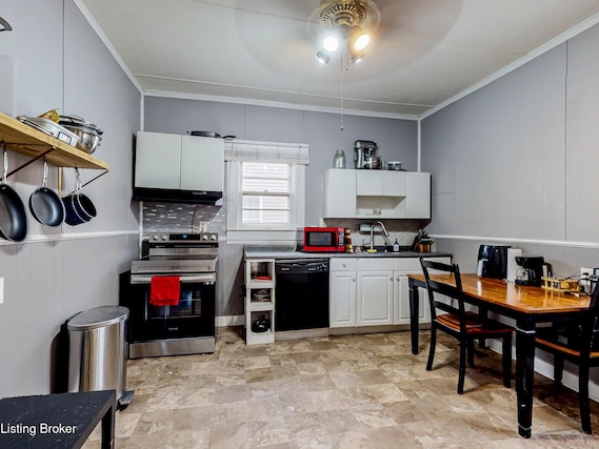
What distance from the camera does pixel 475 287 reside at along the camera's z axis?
2.41 m

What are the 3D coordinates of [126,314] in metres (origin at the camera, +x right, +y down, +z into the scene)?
(-1.27, 0.67, 2.16)

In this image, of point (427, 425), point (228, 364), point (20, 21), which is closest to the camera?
point (20, 21)

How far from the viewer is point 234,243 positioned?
3795 millimetres

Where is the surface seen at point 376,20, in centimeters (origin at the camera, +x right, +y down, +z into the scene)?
(56, -148, 215)

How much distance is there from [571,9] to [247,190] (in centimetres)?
334

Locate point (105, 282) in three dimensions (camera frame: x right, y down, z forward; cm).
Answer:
(-172, 52, 260)

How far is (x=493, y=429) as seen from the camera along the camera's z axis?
1.92m

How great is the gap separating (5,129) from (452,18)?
2.88 m

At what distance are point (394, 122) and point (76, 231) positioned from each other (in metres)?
4.07

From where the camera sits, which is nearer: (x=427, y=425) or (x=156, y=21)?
(x=427, y=425)

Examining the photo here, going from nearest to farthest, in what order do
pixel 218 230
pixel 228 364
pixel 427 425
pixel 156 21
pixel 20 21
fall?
1. pixel 20 21
2. pixel 427 425
3. pixel 156 21
4. pixel 228 364
5. pixel 218 230

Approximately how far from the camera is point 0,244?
1407 mm

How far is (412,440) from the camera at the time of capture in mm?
1824

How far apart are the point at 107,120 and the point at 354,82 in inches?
100

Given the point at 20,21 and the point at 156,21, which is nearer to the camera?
the point at 20,21

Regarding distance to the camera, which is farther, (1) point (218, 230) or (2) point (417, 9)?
(1) point (218, 230)

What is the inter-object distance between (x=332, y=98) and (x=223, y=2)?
1907 millimetres

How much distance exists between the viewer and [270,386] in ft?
7.90

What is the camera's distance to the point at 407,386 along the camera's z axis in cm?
242

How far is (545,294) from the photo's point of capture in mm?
2171

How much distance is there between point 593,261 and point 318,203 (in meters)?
2.74

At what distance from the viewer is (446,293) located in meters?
2.42
